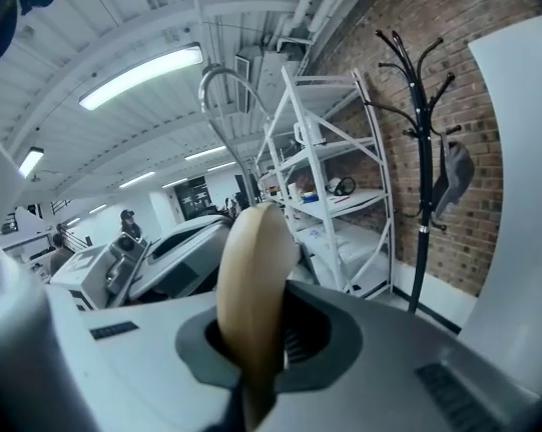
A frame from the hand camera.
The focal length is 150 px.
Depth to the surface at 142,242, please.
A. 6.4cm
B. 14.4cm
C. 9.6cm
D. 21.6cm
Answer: B
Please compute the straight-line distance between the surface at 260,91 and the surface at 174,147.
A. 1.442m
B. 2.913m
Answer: B
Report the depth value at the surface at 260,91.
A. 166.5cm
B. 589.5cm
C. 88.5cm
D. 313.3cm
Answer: A
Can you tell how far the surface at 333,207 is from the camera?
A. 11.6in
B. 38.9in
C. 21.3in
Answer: B
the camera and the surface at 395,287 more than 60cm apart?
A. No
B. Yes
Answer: B
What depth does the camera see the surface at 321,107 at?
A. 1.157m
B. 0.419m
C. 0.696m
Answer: A
